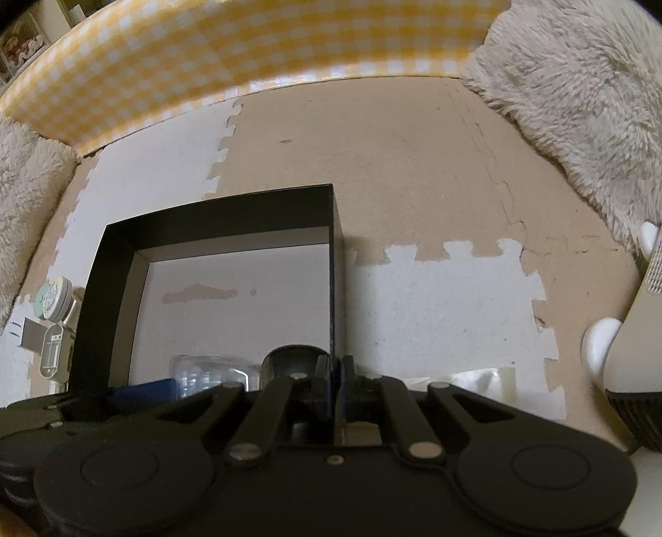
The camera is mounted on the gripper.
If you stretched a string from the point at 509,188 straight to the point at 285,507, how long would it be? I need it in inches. Approx. 11.7 inches.
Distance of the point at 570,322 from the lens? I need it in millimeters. Approx. 193 millimeters.
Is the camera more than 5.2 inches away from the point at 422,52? Yep.
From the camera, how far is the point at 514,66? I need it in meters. Approx. 0.225 meters.
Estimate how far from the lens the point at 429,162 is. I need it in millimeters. Approx. 270 millimeters.
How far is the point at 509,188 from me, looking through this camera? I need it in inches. Approx. 9.8 inches.
